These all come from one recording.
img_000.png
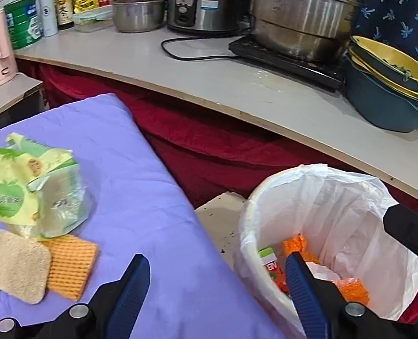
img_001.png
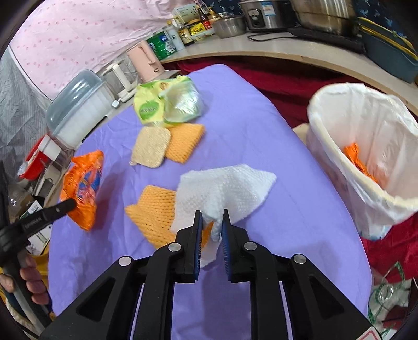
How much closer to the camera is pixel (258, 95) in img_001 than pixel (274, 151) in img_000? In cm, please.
24.1
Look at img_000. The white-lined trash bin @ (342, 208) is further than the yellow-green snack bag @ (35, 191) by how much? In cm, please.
14.5
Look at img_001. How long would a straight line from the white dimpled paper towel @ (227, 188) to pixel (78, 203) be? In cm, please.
22.8
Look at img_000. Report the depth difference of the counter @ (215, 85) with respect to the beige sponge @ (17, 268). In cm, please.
28.8
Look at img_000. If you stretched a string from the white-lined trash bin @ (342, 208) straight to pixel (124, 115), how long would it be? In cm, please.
41.6
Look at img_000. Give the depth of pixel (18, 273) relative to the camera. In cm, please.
22.3
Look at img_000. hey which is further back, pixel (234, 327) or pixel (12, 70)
pixel (12, 70)
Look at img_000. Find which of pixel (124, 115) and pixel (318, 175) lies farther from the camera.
pixel (124, 115)
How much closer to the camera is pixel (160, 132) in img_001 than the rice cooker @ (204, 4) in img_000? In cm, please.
41.5
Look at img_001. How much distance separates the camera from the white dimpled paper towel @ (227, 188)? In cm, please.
13.9
